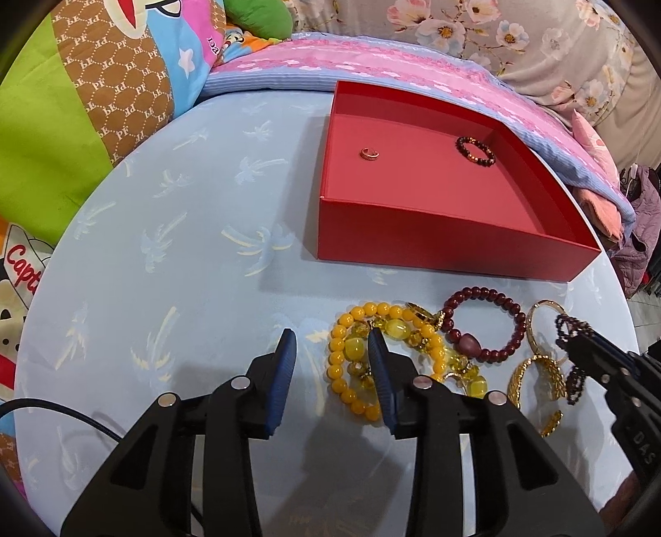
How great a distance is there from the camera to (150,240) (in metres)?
0.15

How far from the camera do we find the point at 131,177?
0.635 feet

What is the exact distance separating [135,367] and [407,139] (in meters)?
0.33

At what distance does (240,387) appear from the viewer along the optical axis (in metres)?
0.07

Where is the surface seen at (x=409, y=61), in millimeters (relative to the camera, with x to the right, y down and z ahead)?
(227, -598, 529)

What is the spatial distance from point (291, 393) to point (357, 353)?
0.04 metres

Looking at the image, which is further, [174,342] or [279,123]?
[279,123]

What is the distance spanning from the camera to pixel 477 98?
38.5cm

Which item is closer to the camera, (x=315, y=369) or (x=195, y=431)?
(x=195, y=431)

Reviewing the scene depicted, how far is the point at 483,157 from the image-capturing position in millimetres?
266

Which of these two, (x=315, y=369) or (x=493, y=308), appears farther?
(x=493, y=308)

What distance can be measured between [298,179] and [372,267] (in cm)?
10.1

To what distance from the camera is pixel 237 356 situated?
119 millimetres

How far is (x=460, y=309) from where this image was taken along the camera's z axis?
14.5 centimetres

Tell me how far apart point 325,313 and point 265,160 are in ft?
0.53

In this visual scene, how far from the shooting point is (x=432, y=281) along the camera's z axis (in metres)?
0.15

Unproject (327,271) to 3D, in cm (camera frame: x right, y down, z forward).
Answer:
(-0.2, 0.2, 15.3)

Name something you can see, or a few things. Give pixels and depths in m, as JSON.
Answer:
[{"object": "yellow beads", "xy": [359, 355], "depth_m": 0.122}, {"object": "table", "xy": [165, 289], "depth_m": 0.135}]
